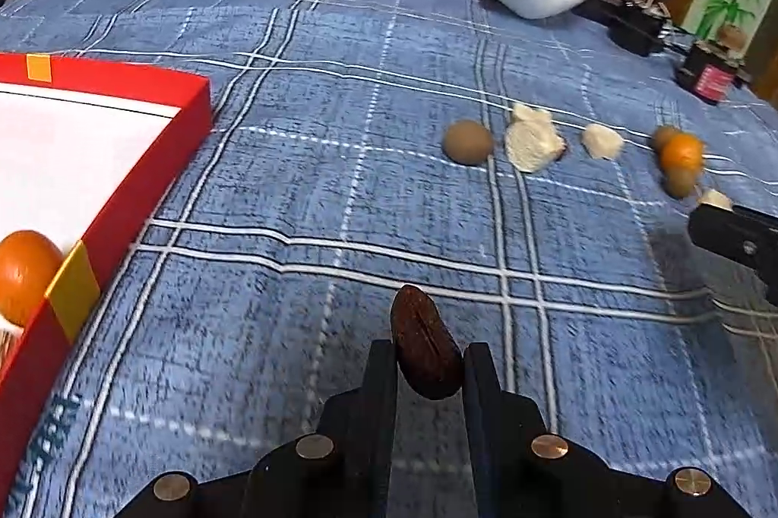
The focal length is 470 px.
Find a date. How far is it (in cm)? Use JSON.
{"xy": [426, 342], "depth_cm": 11.8}
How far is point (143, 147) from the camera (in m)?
0.200
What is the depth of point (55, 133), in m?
0.194
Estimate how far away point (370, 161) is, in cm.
22.4
